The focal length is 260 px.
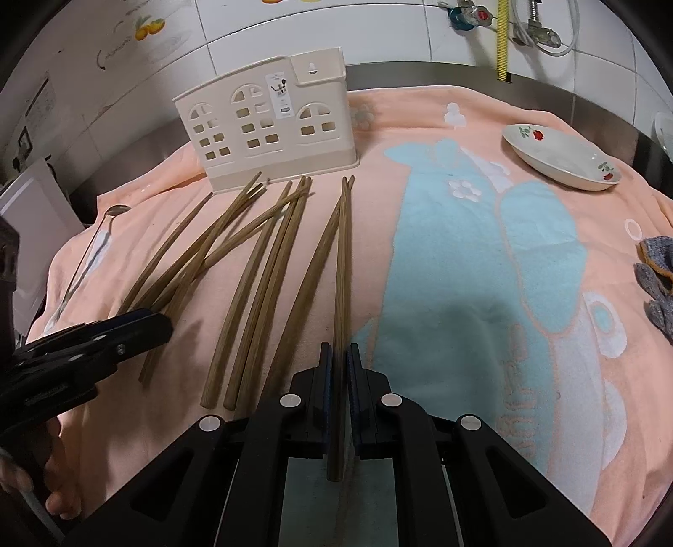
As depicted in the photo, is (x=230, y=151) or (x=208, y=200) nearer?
(x=230, y=151)

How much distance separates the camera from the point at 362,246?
0.18 meters

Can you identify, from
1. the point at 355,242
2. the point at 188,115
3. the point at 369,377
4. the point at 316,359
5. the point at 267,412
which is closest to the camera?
the point at 267,412

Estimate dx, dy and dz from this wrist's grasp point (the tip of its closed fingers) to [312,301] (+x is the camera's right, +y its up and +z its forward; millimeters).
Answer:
(-15, 28, 27)

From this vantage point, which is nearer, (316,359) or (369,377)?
(369,377)

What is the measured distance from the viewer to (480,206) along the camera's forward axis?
19.1 centimetres

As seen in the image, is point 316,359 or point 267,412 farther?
point 316,359

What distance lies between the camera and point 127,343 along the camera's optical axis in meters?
0.10

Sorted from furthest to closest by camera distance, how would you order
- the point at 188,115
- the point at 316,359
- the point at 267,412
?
1. the point at 188,115
2. the point at 316,359
3. the point at 267,412

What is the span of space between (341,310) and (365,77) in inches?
13.17

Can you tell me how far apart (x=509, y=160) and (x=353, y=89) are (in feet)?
0.76

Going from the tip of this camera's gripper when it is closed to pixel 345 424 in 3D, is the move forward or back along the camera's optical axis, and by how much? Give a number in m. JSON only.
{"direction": "back", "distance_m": 0.022}

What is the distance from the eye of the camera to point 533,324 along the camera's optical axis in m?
0.12

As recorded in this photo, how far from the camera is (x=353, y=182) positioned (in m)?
0.24

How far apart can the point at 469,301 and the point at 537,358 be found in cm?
5.3

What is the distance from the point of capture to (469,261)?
15.4cm

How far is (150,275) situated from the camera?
0.688ft

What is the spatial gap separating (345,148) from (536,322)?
0.794ft

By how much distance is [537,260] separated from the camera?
14.2 cm

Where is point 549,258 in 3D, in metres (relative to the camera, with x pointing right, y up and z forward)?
(0.155, 0.020, 0.140)

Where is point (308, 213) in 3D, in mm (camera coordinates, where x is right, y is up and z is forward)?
(-24, 64, 220)

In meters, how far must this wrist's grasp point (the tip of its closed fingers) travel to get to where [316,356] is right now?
0.01

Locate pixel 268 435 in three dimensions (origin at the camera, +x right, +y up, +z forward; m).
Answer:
(-0.018, -0.041, 0.061)

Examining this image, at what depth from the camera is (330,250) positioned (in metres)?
0.18

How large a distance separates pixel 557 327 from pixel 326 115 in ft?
0.87

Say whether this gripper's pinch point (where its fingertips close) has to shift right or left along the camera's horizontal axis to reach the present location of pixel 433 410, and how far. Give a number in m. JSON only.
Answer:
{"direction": "right", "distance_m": 0.043}

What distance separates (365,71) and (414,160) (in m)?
0.16
